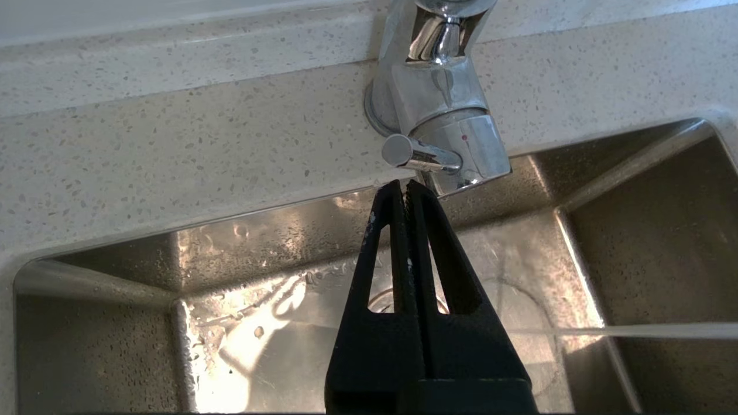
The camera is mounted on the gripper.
- distance from camera to point column 126, row 126: 10.2 inches
- point column 331, row 40 z-depth: 10.8 inches
- point column 714, row 130 range from camera: 12.3 inches
- point column 551, row 115 depth: 12.1 inches
